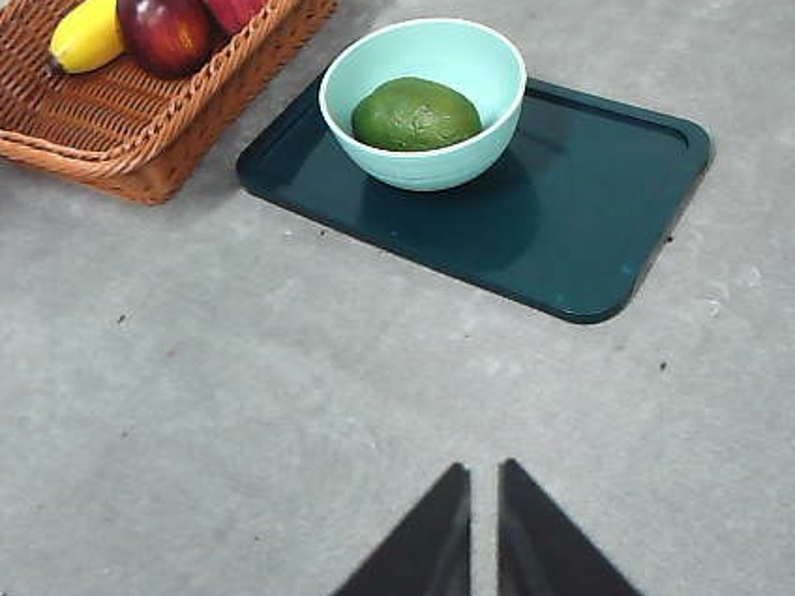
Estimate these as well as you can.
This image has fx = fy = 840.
Does the right side of the frame lie nearer to the dark maroon fruit at (164, 19) than the left side does? no
If a robot used the dark maroon fruit at (164, 19)'s position as its estimate of where the dark green avocado is, which way would that estimate be off in the image, left or right? left
Suppose the banana gets packed so it sits right over the dark green avocado. In the photo, does the banana move right or left? right
For the banana to be kept by the crop, which half of the frame should be trimmed off, left or right? right
